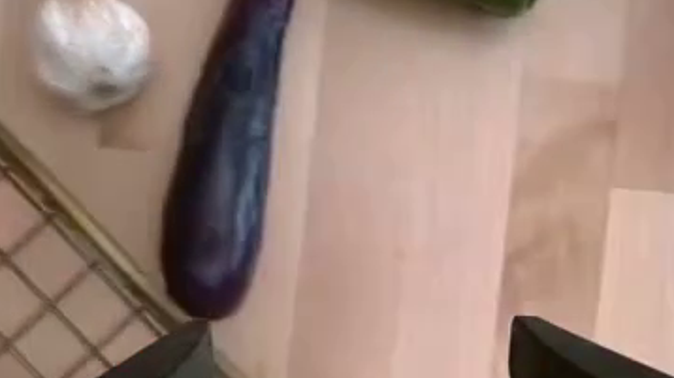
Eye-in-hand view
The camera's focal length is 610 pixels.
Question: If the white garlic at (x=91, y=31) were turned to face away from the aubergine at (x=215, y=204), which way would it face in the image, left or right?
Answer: left

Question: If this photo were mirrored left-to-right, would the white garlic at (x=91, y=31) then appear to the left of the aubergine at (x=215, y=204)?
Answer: no

